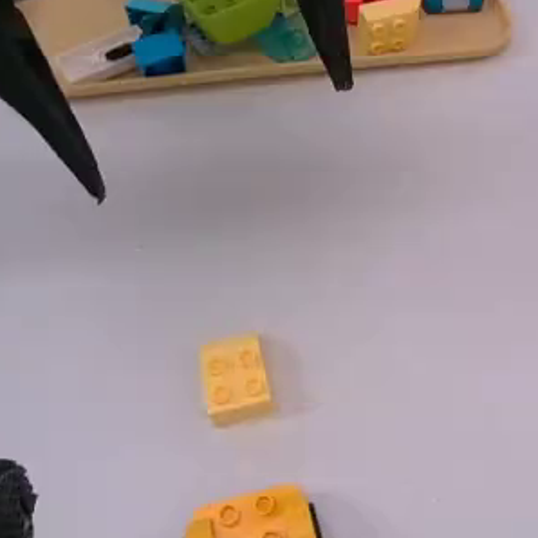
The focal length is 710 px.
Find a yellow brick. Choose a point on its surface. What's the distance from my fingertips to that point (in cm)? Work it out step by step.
Where the fingertips would meet: at (373, 497), depth ~ 9.5 cm
Yellow brick: at (390, 20), depth ~ 51.1 cm
Ahead = object depth - fingertip depth = 51.1 - 9.5 = 41.6 cm
Right of the fingertips ~ 1.5 cm
Down from the fingertips ~ -19.2 cm
Straight-line distance = sqrt(ahead**2 + right**2 + down**2) = sqrt(41.6**2 + 1.5**2 + (-19.2)**2) = 45.8 cm
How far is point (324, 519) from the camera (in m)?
0.34
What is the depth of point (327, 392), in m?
0.38
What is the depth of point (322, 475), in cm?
35.1
